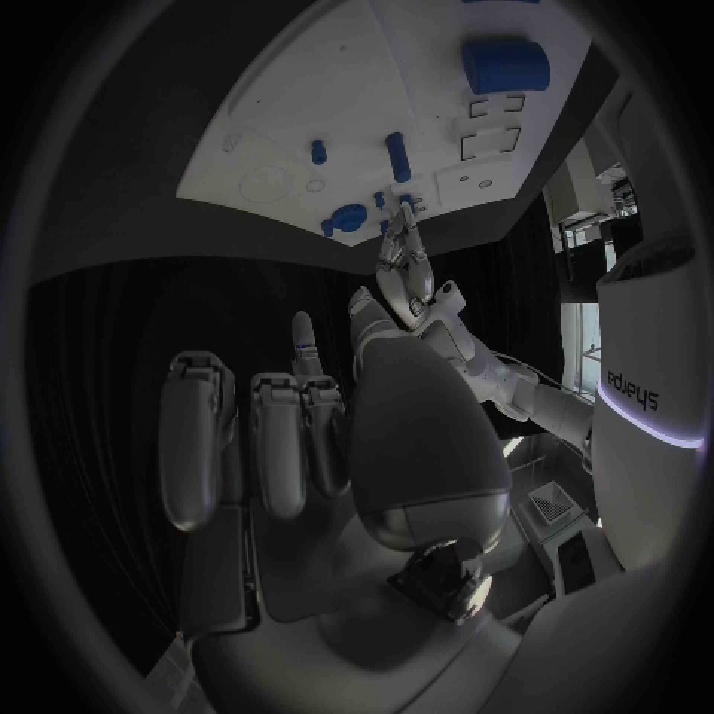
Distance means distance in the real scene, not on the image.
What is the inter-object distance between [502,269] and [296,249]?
4.751ft

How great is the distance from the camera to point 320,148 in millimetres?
137

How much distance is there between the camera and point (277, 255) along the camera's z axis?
40.8 centimetres

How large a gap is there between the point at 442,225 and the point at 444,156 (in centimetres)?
26.4

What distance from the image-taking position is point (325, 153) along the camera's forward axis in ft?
0.457

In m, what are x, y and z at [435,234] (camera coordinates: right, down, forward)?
(0.226, -0.265, 0.479)

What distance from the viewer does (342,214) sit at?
28.7cm

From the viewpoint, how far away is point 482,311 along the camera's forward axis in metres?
1.261

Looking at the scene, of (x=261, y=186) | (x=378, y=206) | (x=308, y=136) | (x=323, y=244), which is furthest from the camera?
(x=323, y=244)

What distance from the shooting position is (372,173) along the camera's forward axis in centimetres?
20.3

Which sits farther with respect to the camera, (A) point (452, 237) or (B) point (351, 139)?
(A) point (452, 237)

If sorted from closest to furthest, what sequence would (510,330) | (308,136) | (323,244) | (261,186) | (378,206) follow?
1. (308,136)
2. (261,186)
3. (378,206)
4. (323,244)
5. (510,330)

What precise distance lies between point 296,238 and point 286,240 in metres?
0.022

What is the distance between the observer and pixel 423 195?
270 mm

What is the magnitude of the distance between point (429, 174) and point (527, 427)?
1.473 metres

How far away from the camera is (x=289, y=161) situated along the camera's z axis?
6.43 inches

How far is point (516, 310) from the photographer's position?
1130 mm

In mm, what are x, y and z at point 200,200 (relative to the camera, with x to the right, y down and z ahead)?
(-174, -143, 162)

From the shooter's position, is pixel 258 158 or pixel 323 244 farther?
pixel 323 244

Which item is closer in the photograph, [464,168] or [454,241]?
[464,168]

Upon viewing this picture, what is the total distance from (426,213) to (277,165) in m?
0.292

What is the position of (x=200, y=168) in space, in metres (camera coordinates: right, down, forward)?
(-0.144, -0.142, 0.124)

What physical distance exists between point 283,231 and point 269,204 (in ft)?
0.312
